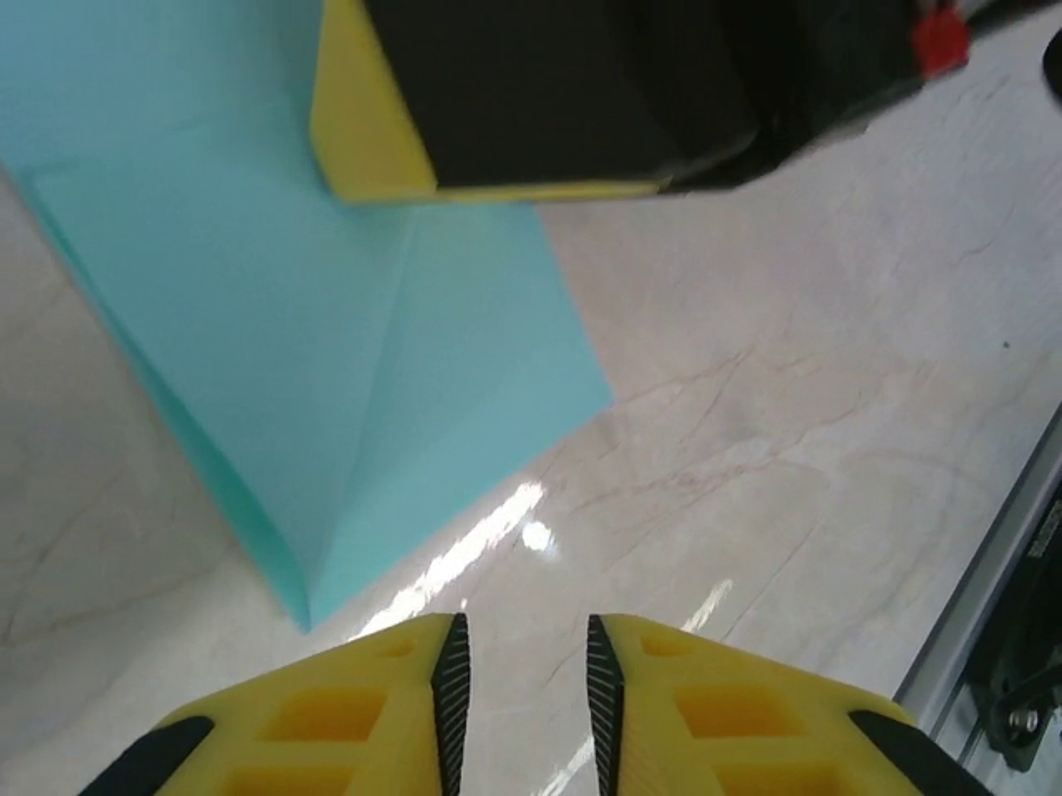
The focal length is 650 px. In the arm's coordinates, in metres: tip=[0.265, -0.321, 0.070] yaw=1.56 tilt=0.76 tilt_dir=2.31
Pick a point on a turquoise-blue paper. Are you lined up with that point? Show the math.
Turquoise-blue paper: pixel (352, 365)
Where the gripper would land if lowered vertically: (380, 576)
Offset right in the image ~ -0.006 m
Offset up in the image ~ 0.044 m
Image right, in the arm's axes = (cos(yaw), sin(yaw)) = (cos(1.56), sin(1.56)) = (0.011, 1.000)
Image up, in the arm's axes = (-sin(yaw), cos(yaw)) = (-1.000, 0.011)
Move = offset right * image right + offset up * image up = -0.006 * (0.011, 1.000) + 0.044 * (-1.000, 0.011) = (-0.044, -0.006) m
New position = tip + move = (0.265, -0.321) + (-0.044, -0.006) = (0.221, -0.327) m
Distance to move = sqrt((-0.044)**2 + (-0.006)**2) = 0.044 m
Lined up (within 0.02 m)? 0.044 >= 0.02, so no
